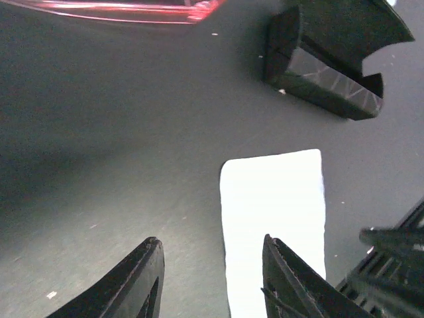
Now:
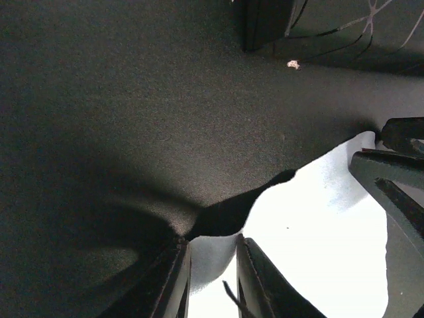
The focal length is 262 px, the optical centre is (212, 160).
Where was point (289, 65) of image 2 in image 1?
[280, 91]
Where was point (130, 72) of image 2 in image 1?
[220, 75]
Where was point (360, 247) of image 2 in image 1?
[309, 207]
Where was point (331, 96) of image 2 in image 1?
[297, 112]
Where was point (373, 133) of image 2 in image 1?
[316, 140]
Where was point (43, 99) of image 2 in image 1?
[191, 76]
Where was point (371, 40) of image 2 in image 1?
[317, 83]
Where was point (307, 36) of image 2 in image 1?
[292, 75]
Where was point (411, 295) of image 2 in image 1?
[338, 260]
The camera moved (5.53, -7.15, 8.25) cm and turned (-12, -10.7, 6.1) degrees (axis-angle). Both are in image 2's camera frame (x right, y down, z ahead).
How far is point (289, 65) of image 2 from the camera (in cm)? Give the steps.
In image 1: (280, 91)
Lens distortion: small
With the camera's turn undone = (280, 91) rotated by (12, 10.7, -6.1) degrees = (332, 9)
Disparity in y = 9 - 65 = -56 px
Pixels from centre = 9 - 160 = -151 px
Depth = (focal length * move down - pixels from centre * move ahead) / disparity = (262 * (-7.15) - (-151) * 8.25) / (-56) = (-1873.3 - (-1245.75)) / (-56) = -627.55 / (-56) = 11.2 cm
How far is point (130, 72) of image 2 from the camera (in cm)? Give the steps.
In image 1: (220, 75)
Lens distortion: small
With the camera's turn undone = (220, 75) rotated by (12, 10.7, -6.1) degrees = (260, 3)
Disparity in x = 260 - 130 = 130 px
Pixels from centre = 260 - 212 = 48 px
Depth = (focal length * move right - pixels from centre * move ahead) / disparity = (262 * 5.53 - 48 * 8.25) / 130 = (1448.86 - 396) / 130 = 1052.86 / 130 = 8.1 cm
